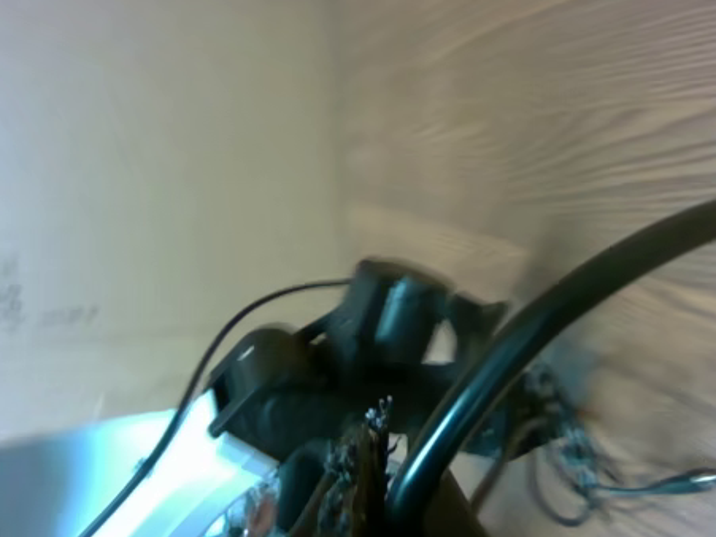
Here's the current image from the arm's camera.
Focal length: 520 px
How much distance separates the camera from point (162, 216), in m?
roughly 0.875 meters
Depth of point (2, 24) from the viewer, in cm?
roughly 75.8 centimeters
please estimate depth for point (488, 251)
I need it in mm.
roughly 537 millimeters
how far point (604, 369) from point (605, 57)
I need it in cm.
roughly 24.1 centimeters
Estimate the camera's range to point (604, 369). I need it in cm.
roughly 39.6 centimeters
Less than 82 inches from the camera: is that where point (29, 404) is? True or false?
true
